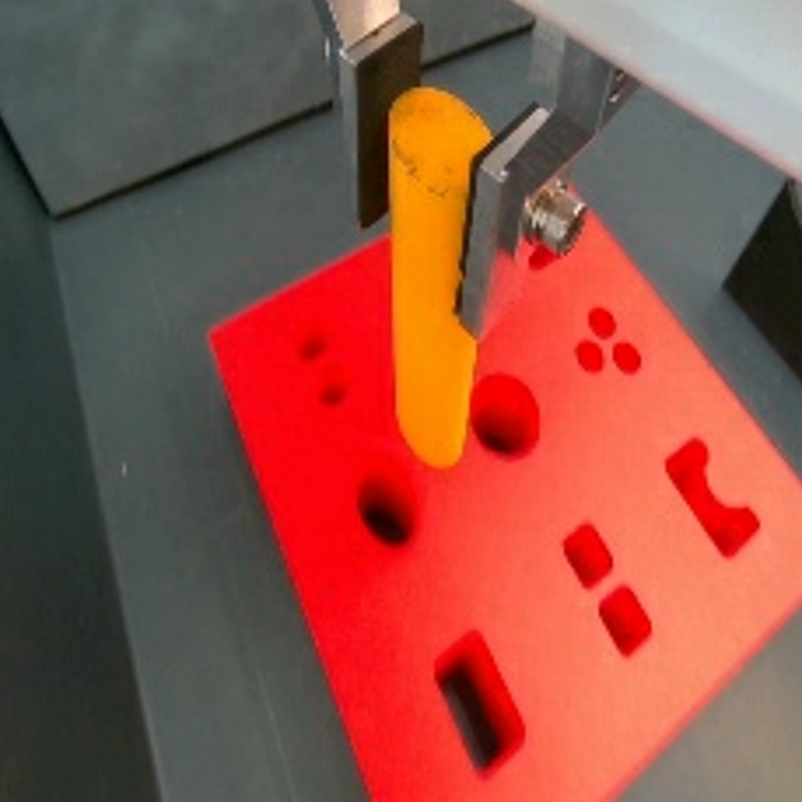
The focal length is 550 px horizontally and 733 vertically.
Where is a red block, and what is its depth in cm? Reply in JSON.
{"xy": [520, 520], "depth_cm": 25.2}
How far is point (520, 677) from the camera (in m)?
0.223
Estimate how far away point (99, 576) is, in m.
0.271
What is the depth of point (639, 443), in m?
0.271
